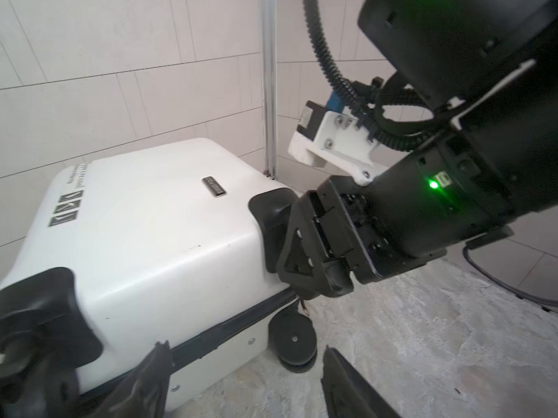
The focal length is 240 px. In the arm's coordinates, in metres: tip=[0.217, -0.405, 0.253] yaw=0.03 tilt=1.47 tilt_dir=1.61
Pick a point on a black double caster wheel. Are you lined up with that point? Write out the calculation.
Black double caster wheel: at (291, 327)
Going straight down, the gripper lands at: (250, 402)
Offset right in the picture ≈ 0.048 m
Offset up in the picture ≈ 0.146 m
Picture right, in the arm's axes = (cos(yaw), sin(yaw)) = (cos(0.03), sin(0.03)) = (1.000, 0.030)
Picture up, in the arm's axes = (-sin(yaw), cos(yaw)) = (-0.030, 1.000)
Move = offset right × picture right + offset up × picture up = 0.048 × (1.000, 0.030) + 0.146 × (-0.030, 1.000) = (0.044, 0.147) m
New position = tip + move = (0.217, -0.405) + (0.044, 0.147) = (0.261, -0.258) m
Length of the move = √(0.044² + 0.147²) = 0.153 m
Lined up (within 0.02 m)? 0.153 ≥ 0.02, so no
